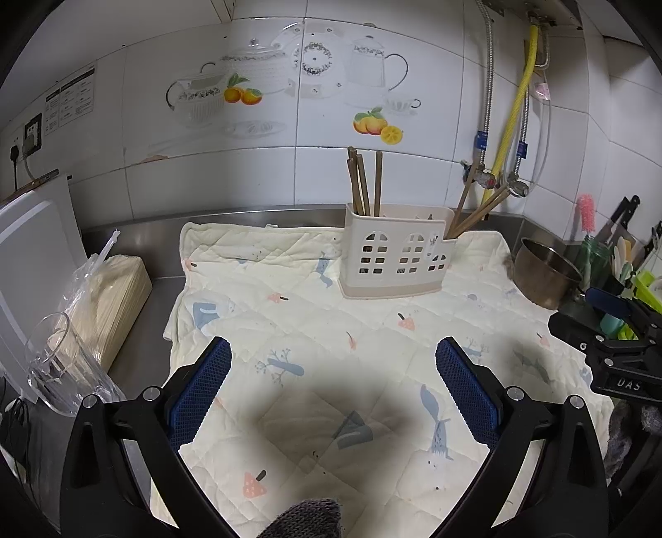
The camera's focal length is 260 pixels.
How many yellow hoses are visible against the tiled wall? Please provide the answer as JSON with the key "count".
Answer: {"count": 1}
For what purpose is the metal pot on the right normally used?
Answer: It is normally used for cooking or heating food and liquids.
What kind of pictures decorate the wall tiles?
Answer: Fruit and kitchenware
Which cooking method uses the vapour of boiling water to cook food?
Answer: Steaming
What is the distance between the camera and the point at <550, 284>, in millimeters? Digits only.
Answer: 377
What distance separates the point at <446, 170> from the quilted mat at <290, 298>, in millimeters? Digits only.
Answer: 416
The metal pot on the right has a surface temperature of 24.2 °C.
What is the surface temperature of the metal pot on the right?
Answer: The surface temperature of the metal pot is 24.2 °C.
